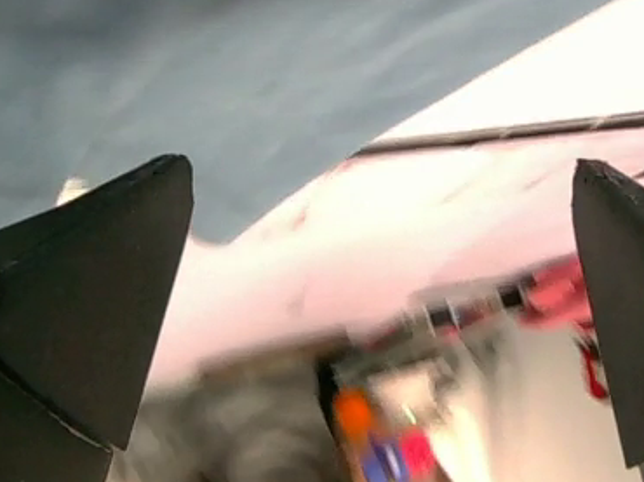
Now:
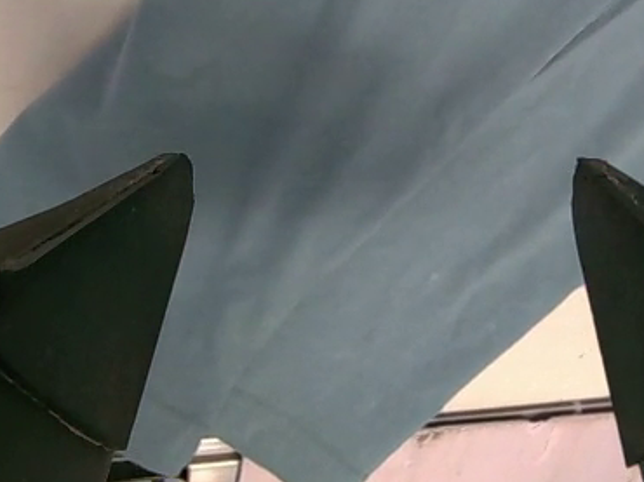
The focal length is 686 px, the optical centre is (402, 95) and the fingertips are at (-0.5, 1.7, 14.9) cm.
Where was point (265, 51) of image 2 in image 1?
out of view
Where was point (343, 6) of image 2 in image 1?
out of view
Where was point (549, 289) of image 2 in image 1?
[507, 42]
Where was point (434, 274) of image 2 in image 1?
[362, 24]
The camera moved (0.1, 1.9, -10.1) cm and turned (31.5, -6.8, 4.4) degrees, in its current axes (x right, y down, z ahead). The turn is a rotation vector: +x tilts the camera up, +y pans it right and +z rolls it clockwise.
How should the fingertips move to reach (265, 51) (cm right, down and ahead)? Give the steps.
Same point in image 1: out of view, so can't triangulate
Estimated depth ≈ 22.8 cm
Right of the camera = (x - centre x) × depth / focal length = (265 - 402) × 22.8 / 686 = -4.6 cm
Down from the camera = (y - centre y) × depth / focal length = (51 - 95) × 22.8 / 686 = -1.5 cm
From the fingertips = (right, down, depth) - fingertips = (-4.6, -1.5, 22.8) - (-0.5, 1.7, 14.9) = (-4.1, -3.2, 7.9) cm
If I closed now, would that point be between the fingertips? no
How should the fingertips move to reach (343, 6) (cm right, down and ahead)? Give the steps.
Same point in image 1: out of view, so can't triangulate
Estimated depth ≈ 22.7 cm
Right of the camera = (x - centre x) × depth / focal length = (343 - 402) × 22.7 / 686 = -2.0 cm
Down from the camera = (y - centre y) × depth / focal length = (6 - 95) × 22.7 / 686 = -2.9 cm
From the fingertips = (right, down, depth) - fingertips = (-2.0, -2.9, 22.7) - (-0.5, 1.7, 14.9) = (-1.5, -4.6, 7.8) cm
If I closed now, would that point be between the fingertips? no
